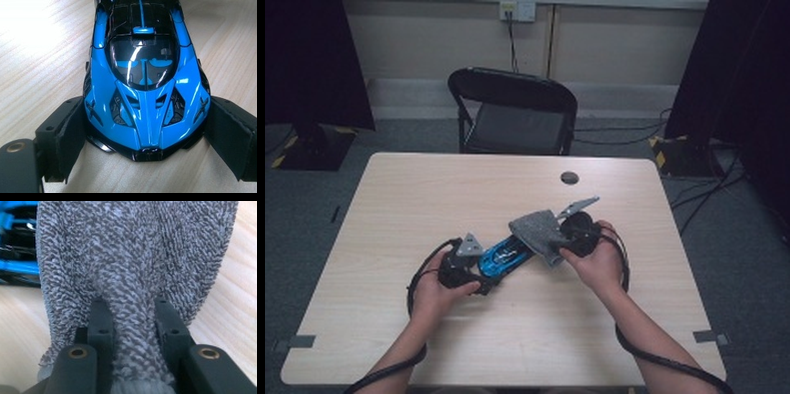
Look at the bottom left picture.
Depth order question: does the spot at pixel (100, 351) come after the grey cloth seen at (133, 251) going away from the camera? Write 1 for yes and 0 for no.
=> 0
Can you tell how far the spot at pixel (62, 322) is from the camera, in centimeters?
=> 9.8 centimeters.
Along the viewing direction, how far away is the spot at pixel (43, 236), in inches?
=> 4.5 inches.
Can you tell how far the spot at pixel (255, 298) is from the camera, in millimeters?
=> 187 millimeters.
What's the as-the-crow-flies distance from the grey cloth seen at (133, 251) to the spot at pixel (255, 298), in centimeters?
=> 12.2 centimeters.
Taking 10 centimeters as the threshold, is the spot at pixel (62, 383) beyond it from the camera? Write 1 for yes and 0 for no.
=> 0
